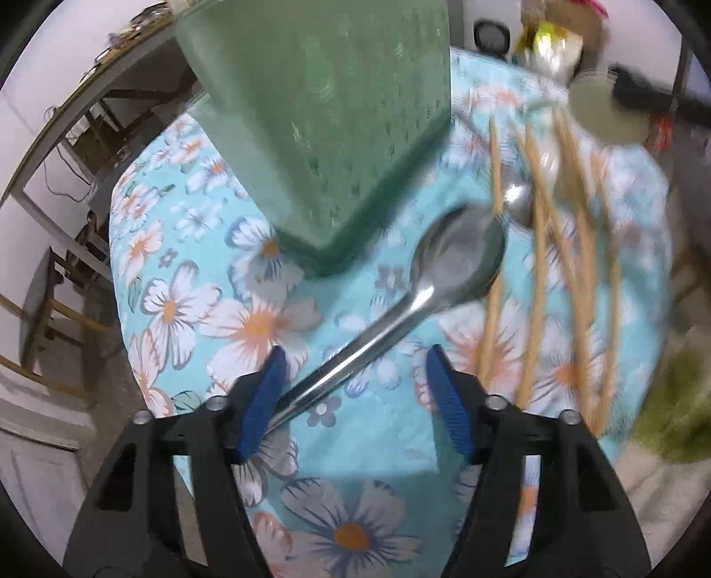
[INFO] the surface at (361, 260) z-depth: 0.16 metres
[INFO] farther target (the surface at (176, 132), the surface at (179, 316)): the surface at (176, 132)
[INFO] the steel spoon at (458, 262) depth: 0.14 metres
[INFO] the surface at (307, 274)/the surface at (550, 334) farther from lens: the surface at (307, 274)
